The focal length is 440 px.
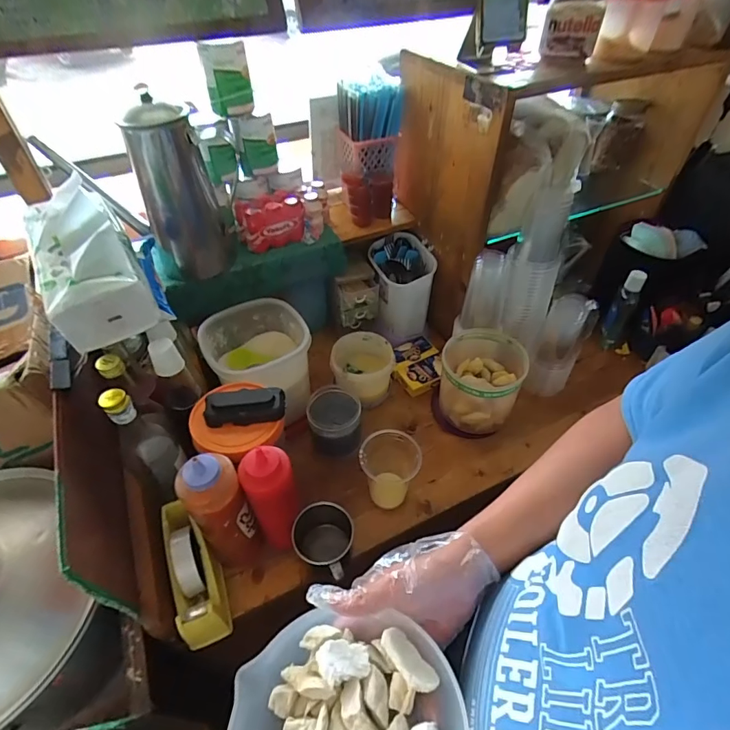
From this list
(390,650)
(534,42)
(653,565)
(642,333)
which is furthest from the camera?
(642,333)

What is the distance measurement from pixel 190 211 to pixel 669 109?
89.9 centimetres

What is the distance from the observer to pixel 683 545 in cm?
21.0

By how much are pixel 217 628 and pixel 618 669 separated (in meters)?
0.486

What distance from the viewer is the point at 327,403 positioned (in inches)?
28.64

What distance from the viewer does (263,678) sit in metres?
0.358

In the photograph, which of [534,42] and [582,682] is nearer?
[582,682]

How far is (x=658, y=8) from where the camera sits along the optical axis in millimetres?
660

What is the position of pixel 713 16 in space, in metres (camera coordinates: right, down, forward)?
(0.552, -0.552, 0.691)

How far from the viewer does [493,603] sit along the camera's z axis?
0.378 m

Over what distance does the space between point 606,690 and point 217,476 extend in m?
0.412

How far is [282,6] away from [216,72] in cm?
17.5

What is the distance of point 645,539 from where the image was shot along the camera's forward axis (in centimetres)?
23.1

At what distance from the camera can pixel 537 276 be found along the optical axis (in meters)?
0.759

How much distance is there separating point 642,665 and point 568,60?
74.2cm

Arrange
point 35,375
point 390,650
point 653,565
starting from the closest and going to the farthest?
point 653,565 → point 390,650 → point 35,375

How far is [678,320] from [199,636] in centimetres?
97.0

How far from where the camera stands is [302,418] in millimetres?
782

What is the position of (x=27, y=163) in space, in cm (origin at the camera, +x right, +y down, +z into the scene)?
(-48.5, -28.8, 62.6)

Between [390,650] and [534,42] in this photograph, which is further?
[534,42]

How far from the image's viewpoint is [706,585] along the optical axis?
0.636 feet

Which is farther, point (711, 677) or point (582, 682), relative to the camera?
point (582, 682)

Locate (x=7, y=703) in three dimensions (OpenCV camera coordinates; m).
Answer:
(-0.382, 0.361, 0.466)
